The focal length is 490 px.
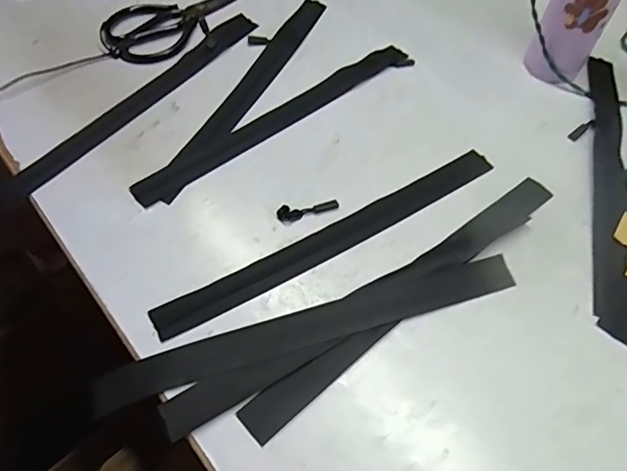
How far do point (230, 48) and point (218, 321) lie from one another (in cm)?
34.8

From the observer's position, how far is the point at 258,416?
36.1 cm

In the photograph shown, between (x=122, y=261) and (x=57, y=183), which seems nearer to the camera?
(x=122, y=261)

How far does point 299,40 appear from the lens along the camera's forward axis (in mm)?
599

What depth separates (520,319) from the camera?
41.0cm

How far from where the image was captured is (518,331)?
1.326ft

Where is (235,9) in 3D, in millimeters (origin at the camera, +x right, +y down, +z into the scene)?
(-99, -286, 621)

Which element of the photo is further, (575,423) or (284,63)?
(284,63)

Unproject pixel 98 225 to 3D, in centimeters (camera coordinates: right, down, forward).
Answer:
(-19.4, -0.9, 44.1)

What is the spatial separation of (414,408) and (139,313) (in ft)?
0.75

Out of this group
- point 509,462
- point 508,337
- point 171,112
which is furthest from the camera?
point 171,112

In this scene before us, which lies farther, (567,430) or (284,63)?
(284,63)

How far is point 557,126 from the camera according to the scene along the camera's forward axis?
20.95 inches

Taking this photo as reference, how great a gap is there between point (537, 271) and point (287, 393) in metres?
0.24

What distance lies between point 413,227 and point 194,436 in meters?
0.26

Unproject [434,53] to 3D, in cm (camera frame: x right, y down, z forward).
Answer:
(14.9, -22.3, 60.2)

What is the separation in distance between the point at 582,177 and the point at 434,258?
18.6 cm

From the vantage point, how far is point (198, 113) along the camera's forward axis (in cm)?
52.5

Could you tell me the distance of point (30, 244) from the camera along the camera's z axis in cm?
71.8

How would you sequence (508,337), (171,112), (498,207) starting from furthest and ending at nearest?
(171,112) → (498,207) → (508,337)

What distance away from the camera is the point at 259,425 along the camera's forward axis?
0.36 metres

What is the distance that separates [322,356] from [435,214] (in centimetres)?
17.7

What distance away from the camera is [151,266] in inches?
16.78
